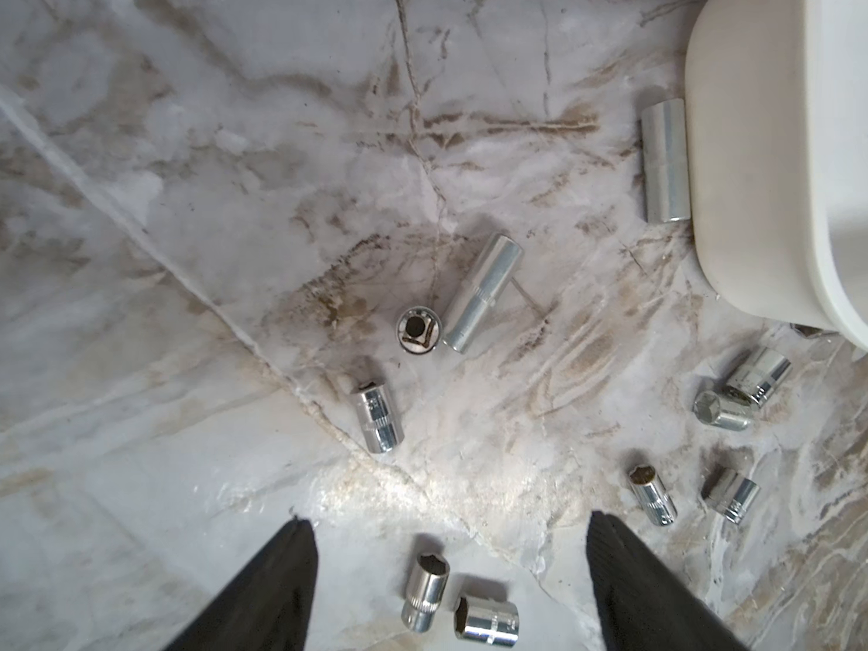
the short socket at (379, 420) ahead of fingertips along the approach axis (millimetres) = 57
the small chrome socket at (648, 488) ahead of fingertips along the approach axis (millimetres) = 67
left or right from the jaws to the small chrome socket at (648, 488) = right
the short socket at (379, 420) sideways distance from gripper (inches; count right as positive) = -1
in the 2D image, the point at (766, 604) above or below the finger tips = below
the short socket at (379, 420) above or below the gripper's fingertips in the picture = above
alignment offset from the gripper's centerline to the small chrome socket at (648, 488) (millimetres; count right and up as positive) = (91, -62)
